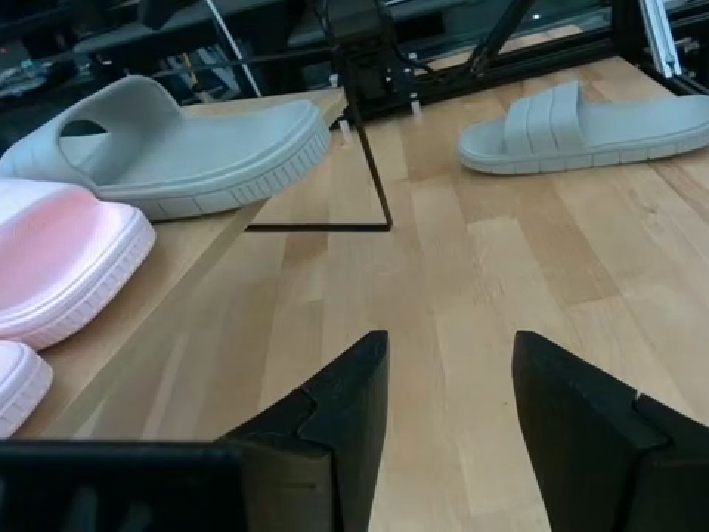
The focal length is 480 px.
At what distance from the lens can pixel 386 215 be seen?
47.9 centimetres

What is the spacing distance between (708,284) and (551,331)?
0.12 m

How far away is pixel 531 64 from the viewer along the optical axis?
0.66 meters

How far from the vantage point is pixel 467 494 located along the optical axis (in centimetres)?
26.7

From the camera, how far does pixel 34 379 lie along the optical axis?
187mm

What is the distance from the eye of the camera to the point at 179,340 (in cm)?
45.0

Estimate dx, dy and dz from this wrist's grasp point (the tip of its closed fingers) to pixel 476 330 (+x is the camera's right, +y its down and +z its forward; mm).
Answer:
(71, 28, 247)

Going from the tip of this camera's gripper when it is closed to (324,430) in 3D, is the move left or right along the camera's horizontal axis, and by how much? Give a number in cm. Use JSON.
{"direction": "left", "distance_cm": 2.6}

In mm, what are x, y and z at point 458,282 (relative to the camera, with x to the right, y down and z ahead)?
(89, 14, 398)

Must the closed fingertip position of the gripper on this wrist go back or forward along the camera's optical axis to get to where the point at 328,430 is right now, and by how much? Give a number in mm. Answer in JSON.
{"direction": "back", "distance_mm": 44}

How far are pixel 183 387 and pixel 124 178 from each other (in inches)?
7.30

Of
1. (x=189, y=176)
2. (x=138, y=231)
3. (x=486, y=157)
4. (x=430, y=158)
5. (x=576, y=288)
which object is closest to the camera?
(x=138, y=231)

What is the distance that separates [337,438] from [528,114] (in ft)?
1.56

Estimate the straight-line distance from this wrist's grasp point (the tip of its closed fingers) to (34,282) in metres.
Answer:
0.20

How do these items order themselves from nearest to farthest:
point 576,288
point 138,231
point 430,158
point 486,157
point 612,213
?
1. point 138,231
2. point 576,288
3. point 612,213
4. point 486,157
5. point 430,158

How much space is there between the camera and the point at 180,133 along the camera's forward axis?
31.7 centimetres

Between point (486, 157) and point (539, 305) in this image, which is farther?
point (486, 157)

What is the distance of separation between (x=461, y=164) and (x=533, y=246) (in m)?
0.17

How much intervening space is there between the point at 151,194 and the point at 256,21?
80.2cm

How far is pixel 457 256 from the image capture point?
16.68 inches

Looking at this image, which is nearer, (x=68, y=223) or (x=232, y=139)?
(x=68, y=223)

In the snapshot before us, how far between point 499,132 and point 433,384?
0.994ft

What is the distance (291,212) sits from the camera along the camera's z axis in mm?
568

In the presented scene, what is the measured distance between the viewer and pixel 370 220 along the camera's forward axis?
50.8 cm

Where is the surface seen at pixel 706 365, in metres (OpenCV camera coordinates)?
(0.221, 0.063, 0.275)

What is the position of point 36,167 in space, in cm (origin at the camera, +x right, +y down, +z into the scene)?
(-17.2, -5.3, 27.8)

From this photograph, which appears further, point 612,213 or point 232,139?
point 612,213
